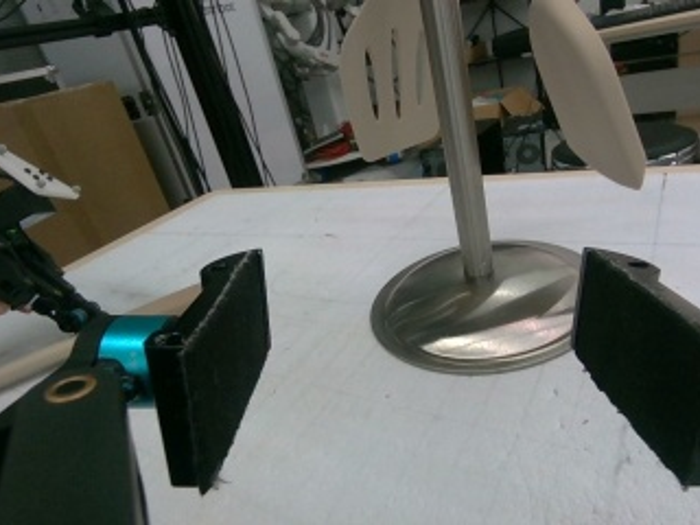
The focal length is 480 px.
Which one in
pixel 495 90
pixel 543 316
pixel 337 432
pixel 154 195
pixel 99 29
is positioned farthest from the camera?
pixel 495 90

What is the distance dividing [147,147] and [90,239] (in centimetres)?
51.0

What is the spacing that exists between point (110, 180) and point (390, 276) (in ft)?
6.42

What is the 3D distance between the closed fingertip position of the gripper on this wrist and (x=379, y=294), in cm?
22.4

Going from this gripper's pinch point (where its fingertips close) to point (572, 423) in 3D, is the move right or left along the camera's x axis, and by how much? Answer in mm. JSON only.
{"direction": "right", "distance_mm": 81}

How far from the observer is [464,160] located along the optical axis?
256 mm

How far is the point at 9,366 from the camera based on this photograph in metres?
0.38

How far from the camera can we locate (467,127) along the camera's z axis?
0.819 ft

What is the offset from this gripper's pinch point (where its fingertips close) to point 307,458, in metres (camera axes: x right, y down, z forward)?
(-0.034, 0.085, 0.112)

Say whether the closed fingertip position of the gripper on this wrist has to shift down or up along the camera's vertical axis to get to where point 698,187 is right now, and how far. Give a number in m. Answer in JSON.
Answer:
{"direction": "up", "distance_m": 0.065}

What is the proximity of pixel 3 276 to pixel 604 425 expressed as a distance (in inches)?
14.84

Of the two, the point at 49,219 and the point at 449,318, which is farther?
the point at 49,219

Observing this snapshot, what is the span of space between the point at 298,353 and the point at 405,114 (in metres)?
0.17

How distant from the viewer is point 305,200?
0.59m

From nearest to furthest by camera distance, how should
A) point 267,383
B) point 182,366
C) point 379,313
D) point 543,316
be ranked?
point 182,366
point 543,316
point 267,383
point 379,313

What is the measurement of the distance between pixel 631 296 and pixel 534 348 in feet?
0.55

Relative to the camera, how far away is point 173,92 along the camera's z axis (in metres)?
1.50

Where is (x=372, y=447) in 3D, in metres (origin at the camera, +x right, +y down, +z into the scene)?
(0.011, 0.085, 0.219)

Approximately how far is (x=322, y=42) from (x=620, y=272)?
3101 millimetres

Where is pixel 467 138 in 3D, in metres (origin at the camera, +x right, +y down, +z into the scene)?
(0.063, -0.066, 0.252)

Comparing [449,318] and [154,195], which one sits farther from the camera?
[154,195]

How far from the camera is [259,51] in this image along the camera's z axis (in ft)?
8.04

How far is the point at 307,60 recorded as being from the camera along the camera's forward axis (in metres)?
2.78

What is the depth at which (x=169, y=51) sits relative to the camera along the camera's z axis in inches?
59.58

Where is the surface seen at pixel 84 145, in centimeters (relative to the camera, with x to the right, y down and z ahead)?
(-104.0, -46.0, 190.7)

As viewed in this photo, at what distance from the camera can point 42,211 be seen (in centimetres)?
36.4

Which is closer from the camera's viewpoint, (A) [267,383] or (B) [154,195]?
(A) [267,383]
